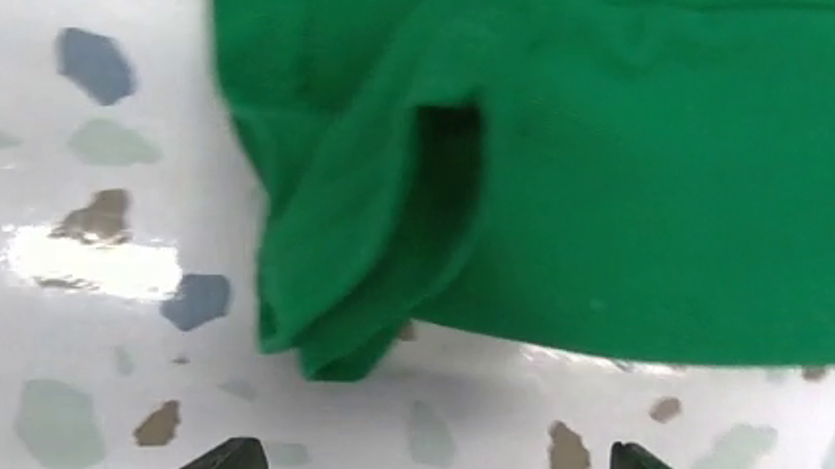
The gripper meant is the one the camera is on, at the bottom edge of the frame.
the green cloth seen at <675, 108> forward distance from tips along the gripper's pointing direction:
0.072 m
left/right shift for the green cloth seen at <675, 108>:
0.054 m right
